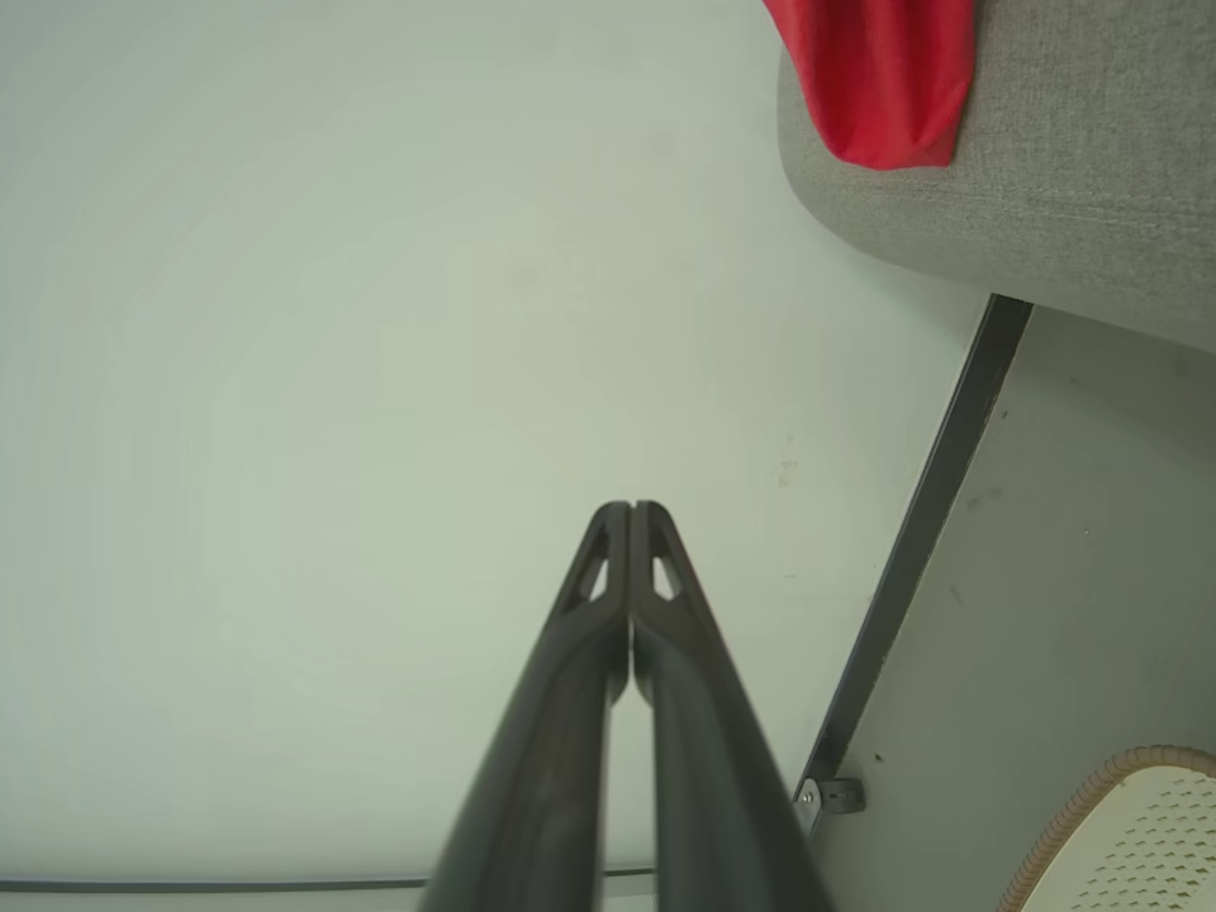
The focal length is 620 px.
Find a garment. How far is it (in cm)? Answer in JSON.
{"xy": [880, 52], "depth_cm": 21.0}
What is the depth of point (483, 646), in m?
0.70
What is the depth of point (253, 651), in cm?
65.0
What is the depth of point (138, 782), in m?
0.70
